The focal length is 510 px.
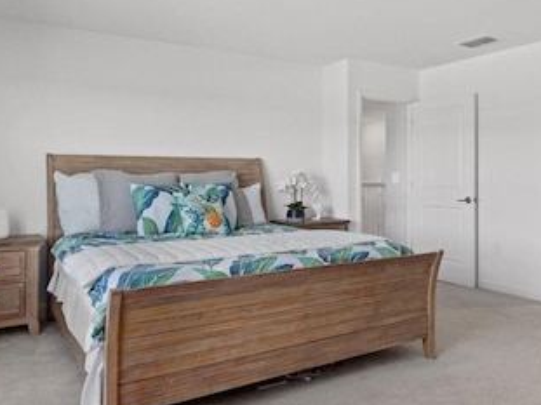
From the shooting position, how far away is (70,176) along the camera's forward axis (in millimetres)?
4053

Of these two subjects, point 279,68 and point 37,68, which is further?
point 279,68

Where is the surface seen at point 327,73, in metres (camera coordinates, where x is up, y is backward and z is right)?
(1.41, -5.48, 0.63)

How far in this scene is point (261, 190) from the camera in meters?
4.91

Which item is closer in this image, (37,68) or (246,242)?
(246,242)

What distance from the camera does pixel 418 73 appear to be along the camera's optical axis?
5.70m

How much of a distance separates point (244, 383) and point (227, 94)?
10.2 ft

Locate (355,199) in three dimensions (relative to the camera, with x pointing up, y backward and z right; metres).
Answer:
(0.05, -5.24, 0.88)

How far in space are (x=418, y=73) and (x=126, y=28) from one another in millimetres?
3253

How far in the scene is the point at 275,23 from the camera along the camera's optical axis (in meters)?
4.02

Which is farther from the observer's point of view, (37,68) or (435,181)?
(435,181)

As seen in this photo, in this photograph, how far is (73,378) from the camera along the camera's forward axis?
289 centimetres

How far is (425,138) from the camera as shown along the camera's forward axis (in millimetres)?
5576

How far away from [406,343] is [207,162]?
95.9 inches

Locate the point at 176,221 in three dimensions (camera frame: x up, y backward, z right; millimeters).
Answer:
(-132, -3769, -683)

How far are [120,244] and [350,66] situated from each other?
309 centimetres

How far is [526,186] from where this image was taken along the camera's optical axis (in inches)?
181

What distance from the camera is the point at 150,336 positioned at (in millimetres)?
2217

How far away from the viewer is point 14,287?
354 cm

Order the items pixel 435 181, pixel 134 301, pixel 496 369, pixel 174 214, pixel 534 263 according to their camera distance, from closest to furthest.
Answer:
pixel 134 301 → pixel 496 369 → pixel 174 214 → pixel 534 263 → pixel 435 181

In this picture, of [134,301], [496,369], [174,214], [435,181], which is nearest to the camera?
[134,301]

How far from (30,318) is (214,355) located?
1848 millimetres

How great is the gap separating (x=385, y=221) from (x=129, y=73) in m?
3.52
